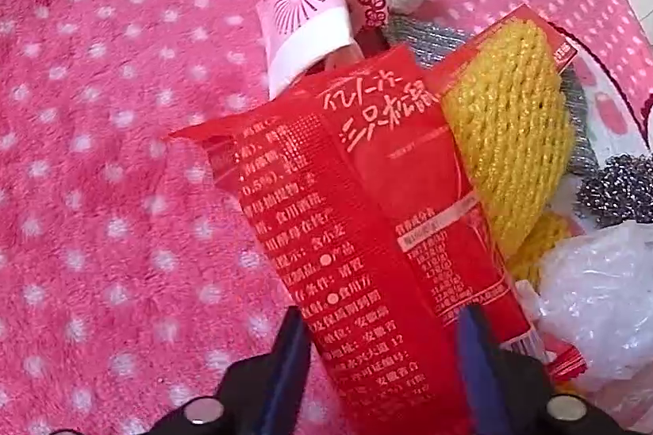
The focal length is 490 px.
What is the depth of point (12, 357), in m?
0.10
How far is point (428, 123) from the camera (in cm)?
12.3
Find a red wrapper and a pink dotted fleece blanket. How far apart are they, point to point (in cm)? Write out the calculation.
Red wrapper: pixel (348, 178), depth ≈ 11.9 cm
Pink dotted fleece blanket: pixel (4, 267), depth ≈ 11.2 cm
Difference across the image ≈ 10.8 cm
Depth difference = 11.9 - 11.2 = 0.7 cm
Distance = √(difference across the image² + depth difference²) = √(10.8² + 0.7²) = 10.8 cm
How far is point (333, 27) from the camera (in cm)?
15.1
